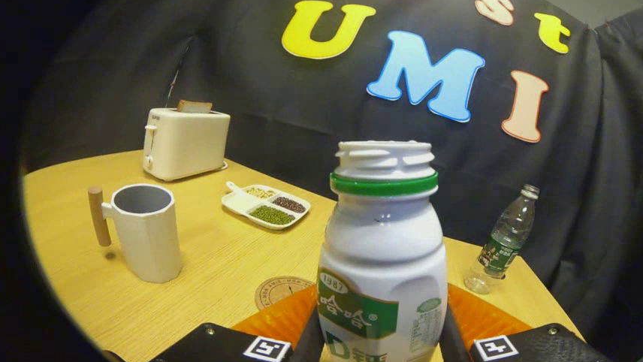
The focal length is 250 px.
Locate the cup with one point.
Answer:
(146, 230)

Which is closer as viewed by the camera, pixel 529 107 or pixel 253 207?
pixel 253 207

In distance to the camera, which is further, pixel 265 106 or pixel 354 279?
pixel 265 106

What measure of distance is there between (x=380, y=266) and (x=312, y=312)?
5.9 cm

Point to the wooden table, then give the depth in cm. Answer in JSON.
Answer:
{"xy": [214, 267], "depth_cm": 28.2}

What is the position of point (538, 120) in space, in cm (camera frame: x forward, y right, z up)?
(55.9, 70.1, 24.9)

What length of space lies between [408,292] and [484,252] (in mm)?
345

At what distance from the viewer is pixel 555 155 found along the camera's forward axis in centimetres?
54.2

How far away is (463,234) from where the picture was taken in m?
0.70

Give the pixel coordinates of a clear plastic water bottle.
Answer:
(506, 237)

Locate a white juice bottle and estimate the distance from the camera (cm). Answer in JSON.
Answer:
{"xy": [382, 260], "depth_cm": 7.4}

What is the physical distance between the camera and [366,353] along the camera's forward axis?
82 millimetres

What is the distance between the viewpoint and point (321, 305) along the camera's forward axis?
0.308ft

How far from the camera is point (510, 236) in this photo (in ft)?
0.93

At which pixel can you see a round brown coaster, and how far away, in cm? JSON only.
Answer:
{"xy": [276, 289], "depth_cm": 26.6}

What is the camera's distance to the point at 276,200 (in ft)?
1.72

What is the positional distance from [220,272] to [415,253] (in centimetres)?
28.0

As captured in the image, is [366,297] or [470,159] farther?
[470,159]

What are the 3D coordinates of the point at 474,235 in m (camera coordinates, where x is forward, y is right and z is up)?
(0.691, 0.503, -0.214)

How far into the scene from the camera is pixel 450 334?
7.5cm

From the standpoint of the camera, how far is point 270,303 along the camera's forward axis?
239 mm

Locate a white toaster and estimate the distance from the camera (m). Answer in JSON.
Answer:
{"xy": [185, 142], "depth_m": 0.580}

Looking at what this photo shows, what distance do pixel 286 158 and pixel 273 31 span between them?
63.9cm
